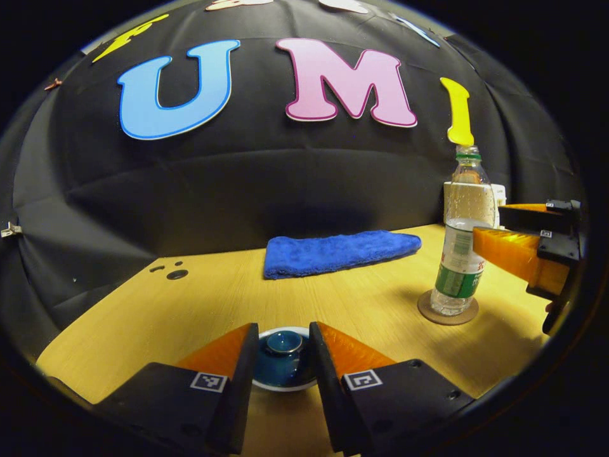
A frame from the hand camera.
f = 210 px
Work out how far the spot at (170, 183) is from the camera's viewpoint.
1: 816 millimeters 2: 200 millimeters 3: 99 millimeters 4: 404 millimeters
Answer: 4
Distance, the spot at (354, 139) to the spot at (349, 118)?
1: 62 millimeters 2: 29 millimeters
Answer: 1
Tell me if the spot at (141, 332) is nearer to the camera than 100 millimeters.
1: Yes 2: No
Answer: 2
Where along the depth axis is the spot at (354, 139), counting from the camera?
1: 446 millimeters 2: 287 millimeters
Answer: 1
